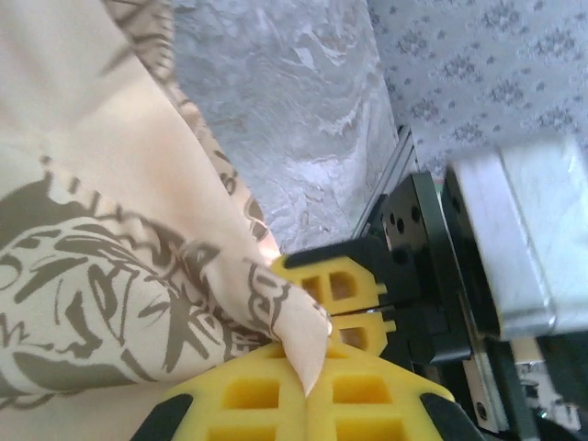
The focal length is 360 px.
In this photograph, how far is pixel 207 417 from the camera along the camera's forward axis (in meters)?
0.06

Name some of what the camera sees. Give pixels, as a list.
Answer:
- t-shirt (110, 230)

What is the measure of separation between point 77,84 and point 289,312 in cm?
12.3

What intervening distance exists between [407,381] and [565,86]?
65.1 centimetres

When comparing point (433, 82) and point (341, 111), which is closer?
point (341, 111)

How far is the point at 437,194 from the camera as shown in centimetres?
13.9

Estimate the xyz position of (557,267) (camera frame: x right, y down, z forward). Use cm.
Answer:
(4.9, 0.9, 6.7)

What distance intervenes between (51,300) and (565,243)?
4.71 inches

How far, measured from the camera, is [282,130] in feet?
1.04

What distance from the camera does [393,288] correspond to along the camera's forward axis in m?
0.13

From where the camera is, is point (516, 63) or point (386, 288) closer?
point (386, 288)

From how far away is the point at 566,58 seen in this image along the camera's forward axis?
0.52m

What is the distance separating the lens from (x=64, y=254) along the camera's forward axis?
0.10 meters

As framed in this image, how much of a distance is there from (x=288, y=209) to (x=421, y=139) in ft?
1.49

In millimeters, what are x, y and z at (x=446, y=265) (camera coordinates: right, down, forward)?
(52, 16, 128)

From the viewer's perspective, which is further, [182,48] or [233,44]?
[233,44]

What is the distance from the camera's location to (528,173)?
0.07 m

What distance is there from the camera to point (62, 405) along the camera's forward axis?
3.96 inches
